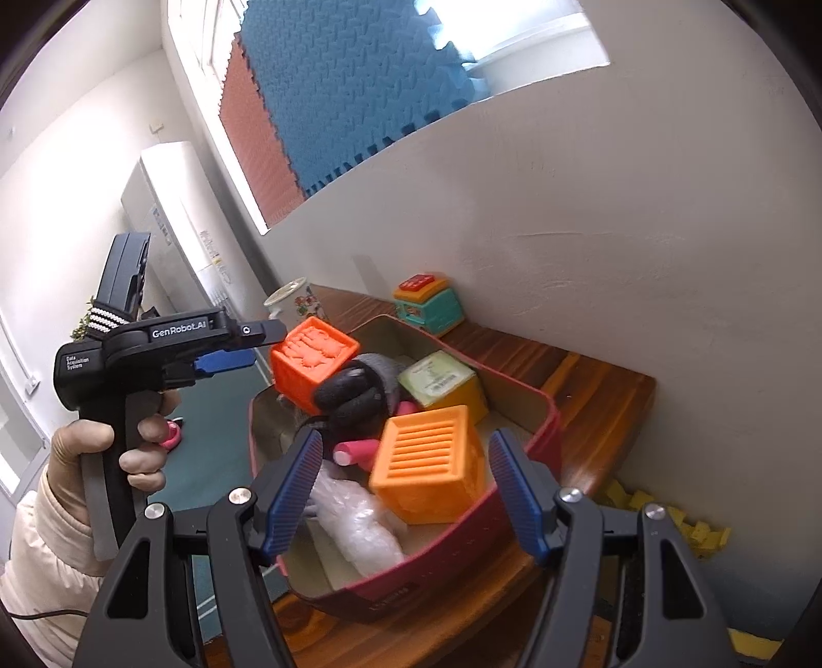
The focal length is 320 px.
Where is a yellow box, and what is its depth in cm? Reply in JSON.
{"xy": [442, 378], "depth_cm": 22.9}
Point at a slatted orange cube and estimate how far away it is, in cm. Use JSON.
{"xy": [427, 463], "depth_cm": 16.3}
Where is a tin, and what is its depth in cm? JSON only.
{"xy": [296, 301], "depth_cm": 47.5}
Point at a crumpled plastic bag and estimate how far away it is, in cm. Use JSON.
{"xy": [360, 524], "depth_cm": 15.6}
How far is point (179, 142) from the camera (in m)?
1.032
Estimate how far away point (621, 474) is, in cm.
27.2
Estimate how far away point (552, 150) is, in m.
0.159
